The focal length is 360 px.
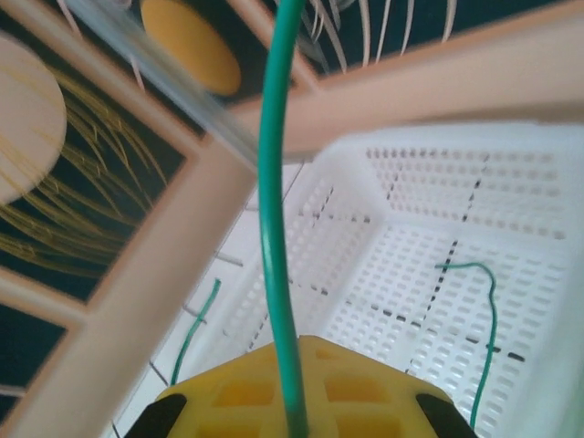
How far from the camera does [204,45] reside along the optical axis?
1.745 ft

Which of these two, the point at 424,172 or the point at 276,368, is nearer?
the point at 276,368

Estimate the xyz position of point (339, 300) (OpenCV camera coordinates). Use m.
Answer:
(0.052, 0.084, 0.388)

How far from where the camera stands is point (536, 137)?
228 mm

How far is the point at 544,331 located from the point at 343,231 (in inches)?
7.86

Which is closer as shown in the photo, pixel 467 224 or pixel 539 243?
pixel 539 243

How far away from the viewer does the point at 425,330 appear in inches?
12.24

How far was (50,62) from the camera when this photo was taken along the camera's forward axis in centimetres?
53.0

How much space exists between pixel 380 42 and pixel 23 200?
533mm

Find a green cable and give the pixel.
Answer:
(273,210)

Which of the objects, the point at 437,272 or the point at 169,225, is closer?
the point at 437,272

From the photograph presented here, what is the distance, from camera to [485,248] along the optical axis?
316 millimetres

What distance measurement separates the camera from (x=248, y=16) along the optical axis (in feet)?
1.437

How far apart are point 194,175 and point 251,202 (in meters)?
0.128

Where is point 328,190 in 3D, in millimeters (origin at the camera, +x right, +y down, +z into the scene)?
(38, -34, 382)

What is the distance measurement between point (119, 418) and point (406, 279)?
1.590 feet

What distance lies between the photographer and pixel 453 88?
1.231ft

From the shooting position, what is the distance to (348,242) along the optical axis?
398mm
